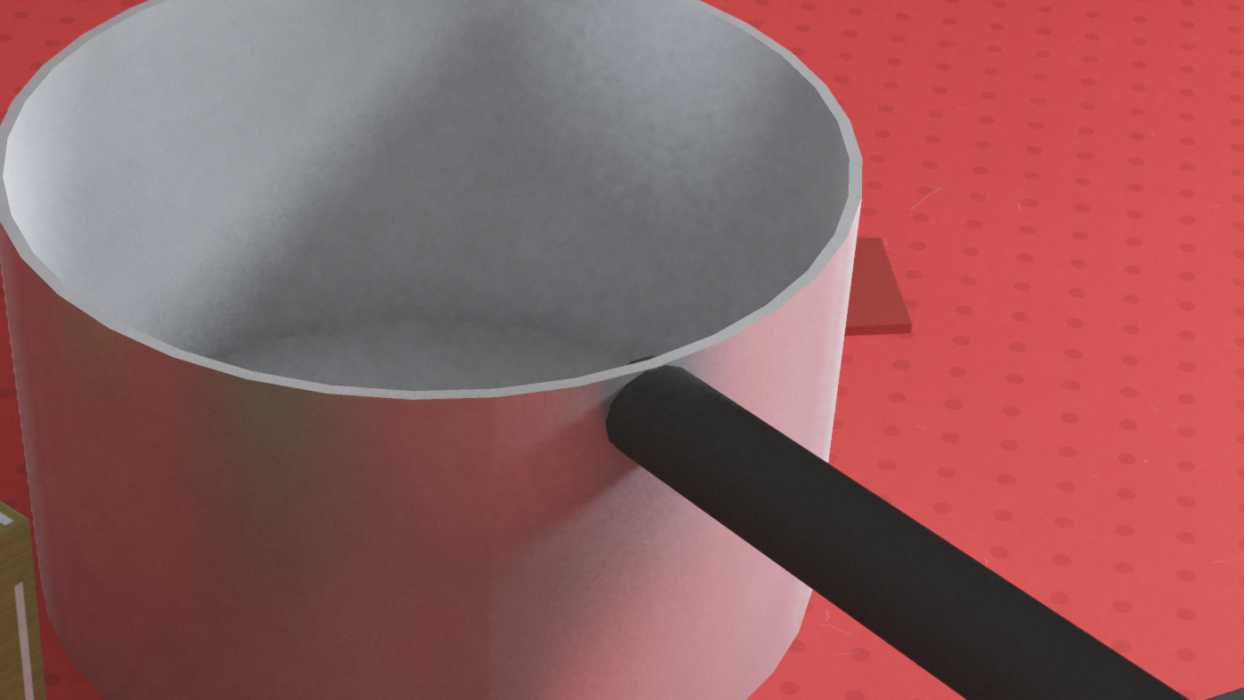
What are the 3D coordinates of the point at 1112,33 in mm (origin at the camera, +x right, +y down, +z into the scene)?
(162, -105, 1000)

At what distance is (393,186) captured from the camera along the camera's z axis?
81.4cm

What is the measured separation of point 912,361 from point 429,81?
6.12 inches

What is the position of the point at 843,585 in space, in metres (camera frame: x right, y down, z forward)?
(0.041, 0.044, 0.562)

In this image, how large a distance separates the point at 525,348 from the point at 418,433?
0.684ft

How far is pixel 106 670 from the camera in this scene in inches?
27.66

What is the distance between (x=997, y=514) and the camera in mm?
781

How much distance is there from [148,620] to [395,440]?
0.091m

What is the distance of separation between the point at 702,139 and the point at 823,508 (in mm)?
222

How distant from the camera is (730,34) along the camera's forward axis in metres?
0.756

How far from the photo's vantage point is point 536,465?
63.2 centimetres

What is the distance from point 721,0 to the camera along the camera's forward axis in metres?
1.009

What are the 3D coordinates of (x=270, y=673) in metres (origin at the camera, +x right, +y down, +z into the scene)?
(-0.077, 0.071, 0.667)

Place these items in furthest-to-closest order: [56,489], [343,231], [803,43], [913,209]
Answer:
[803,43]
[913,209]
[343,231]
[56,489]

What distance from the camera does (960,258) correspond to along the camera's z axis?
88.2 centimetres

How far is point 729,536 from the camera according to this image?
676 mm

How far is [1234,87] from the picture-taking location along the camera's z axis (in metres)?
0.972

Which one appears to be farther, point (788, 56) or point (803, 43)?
point (803, 43)

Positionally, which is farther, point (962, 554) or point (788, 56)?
point (788, 56)

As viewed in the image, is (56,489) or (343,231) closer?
(56,489)

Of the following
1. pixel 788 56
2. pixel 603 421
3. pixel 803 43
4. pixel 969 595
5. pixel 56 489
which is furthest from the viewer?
pixel 803 43

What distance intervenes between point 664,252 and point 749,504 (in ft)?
0.735

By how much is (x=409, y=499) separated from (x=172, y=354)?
0.057m
